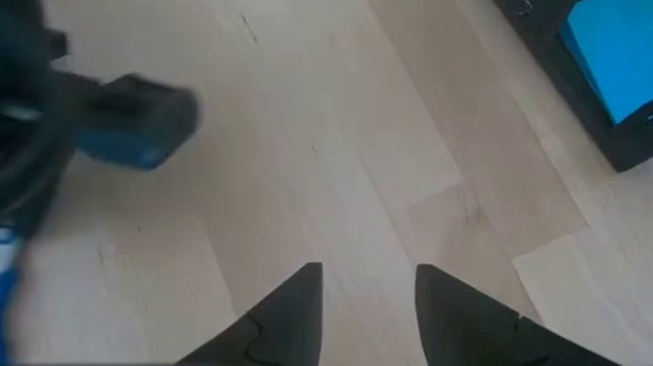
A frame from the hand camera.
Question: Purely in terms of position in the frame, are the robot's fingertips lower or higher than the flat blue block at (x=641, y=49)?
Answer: The robot's fingertips are lower in the frame.

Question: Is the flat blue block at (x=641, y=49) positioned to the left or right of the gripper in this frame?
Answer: Right, as far as I can tell.

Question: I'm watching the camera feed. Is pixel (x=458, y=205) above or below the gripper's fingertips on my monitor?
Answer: In the shot, pixel (x=458, y=205) is above the gripper's fingertips.

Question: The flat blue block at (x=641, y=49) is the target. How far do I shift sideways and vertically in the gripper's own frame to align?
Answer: You'd move 15.6 cm right and 6.4 cm up.

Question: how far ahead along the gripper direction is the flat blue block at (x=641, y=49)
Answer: Approximately 14.5 cm.

